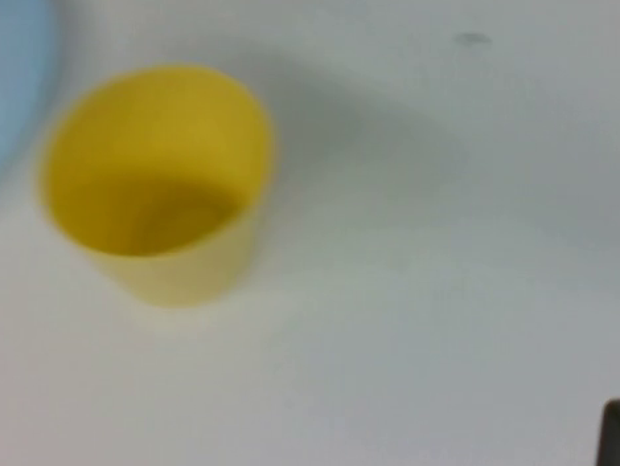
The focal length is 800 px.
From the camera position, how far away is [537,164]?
38.3 centimetres

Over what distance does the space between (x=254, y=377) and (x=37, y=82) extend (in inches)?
7.47

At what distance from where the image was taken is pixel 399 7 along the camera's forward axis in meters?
0.424

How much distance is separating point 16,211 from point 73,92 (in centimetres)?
7.0

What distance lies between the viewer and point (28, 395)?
1.147 ft

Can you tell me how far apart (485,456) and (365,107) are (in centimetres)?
17.7

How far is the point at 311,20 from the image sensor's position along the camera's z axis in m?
0.424

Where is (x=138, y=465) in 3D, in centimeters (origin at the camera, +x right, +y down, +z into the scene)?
(-7.1, 9.7, 33.7)

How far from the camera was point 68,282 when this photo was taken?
1.201 feet

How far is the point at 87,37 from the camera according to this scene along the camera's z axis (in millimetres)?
424

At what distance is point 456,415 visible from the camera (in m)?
0.338

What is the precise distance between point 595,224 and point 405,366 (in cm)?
11.1

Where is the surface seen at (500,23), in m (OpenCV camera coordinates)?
(0.099, -0.109, 0.416)

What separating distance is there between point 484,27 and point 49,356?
26.8 cm

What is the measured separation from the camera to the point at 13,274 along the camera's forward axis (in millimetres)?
368

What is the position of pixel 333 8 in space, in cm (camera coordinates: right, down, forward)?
(1.3, -12.0, 42.6)

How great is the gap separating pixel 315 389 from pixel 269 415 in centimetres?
2.2

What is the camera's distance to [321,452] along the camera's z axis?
0.334 meters
